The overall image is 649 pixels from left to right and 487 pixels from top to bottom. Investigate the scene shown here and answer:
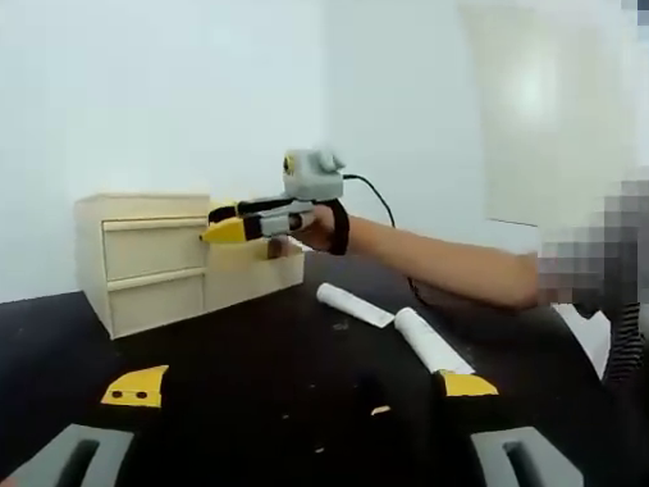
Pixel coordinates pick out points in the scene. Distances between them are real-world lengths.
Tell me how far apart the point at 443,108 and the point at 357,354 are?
72.8 centimetres

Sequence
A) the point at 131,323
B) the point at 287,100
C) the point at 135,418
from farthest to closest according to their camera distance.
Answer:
1. the point at 287,100
2. the point at 131,323
3. the point at 135,418

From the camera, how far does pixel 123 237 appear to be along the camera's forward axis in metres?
0.208

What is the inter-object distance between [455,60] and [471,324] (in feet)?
2.479

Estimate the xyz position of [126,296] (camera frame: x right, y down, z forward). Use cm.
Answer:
(-19.7, 5.3, 21.5)

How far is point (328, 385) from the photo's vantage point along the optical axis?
0.194 metres

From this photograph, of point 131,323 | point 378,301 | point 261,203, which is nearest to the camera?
point 131,323

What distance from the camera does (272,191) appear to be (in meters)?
0.697

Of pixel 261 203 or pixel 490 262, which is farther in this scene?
pixel 261 203

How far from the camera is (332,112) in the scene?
0.847m

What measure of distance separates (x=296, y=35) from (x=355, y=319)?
85.4 centimetres

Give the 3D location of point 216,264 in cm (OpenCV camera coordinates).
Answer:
(-13.4, 2.6, 32.0)

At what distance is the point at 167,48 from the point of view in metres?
0.358

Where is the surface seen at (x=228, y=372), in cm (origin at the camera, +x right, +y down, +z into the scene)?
(-7.7, 10.6, 19.5)

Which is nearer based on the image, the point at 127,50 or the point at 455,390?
the point at 455,390

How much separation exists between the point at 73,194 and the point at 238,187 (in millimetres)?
371

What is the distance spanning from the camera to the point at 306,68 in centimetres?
74.9

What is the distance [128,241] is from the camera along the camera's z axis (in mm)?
214

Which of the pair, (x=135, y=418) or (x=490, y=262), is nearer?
(x=135, y=418)

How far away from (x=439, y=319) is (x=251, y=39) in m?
0.749

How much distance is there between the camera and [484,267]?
303mm

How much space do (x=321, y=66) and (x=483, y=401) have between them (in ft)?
3.333

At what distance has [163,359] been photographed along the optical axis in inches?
7.58
